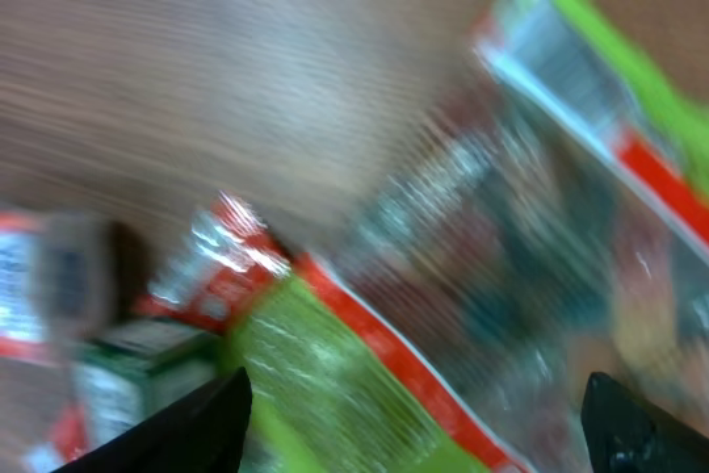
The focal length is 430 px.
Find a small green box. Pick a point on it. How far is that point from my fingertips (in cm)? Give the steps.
Where the fingertips would meet: pixel (415, 391), depth ≈ 9.5 cm
Small green box: pixel (141, 367), depth ≈ 11.2 cm
Forward = object depth − fingertip depth = 11.2 − 9.5 = 1.7 cm
Right of the fingertips ≈ -7.3 cm
Down from the fingertips ≈ 0.0 cm
Distance = √(forward² + right² + down²) = √(1.7² + (-7.3)² + 0.0²) = 7.5 cm
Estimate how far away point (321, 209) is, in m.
0.138
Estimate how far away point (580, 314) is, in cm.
11.7
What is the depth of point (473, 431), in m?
0.115
